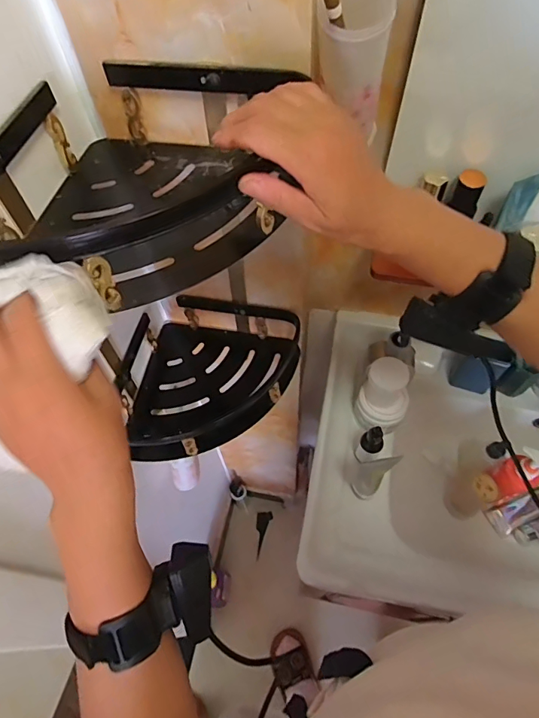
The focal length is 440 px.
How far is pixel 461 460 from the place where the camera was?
2.801 ft

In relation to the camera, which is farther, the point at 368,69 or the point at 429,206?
the point at 368,69

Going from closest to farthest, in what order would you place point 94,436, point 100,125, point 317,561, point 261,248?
1. point 94,436
2. point 100,125
3. point 261,248
4. point 317,561

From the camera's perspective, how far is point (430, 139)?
519mm

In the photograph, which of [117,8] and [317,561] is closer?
[117,8]

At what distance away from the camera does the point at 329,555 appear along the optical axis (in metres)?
0.661

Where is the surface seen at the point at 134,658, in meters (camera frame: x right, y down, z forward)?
(-0.091, 0.202, 0.299)

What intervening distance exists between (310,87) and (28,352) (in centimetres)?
25.6

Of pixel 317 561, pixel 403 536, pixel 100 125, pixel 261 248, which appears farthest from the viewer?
pixel 403 536

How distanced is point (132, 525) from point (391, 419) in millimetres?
528

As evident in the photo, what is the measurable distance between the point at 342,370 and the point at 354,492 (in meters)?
0.220

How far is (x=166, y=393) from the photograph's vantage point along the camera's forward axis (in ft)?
2.071

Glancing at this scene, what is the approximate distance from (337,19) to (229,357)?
424mm

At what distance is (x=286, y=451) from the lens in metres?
1.104

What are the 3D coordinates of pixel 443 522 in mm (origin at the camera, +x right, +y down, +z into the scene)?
(325, 305, 825)

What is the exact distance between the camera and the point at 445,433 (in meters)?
0.851

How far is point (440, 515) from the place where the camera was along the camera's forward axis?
83.2 cm

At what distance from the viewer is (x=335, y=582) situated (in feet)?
2.093

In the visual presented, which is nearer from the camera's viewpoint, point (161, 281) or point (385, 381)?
point (161, 281)

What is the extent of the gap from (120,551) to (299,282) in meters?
0.385

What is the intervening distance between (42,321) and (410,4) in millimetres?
449

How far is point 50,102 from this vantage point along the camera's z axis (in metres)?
0.365

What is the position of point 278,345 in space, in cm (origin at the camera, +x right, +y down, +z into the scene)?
(1.3, -2.1, 65.6)
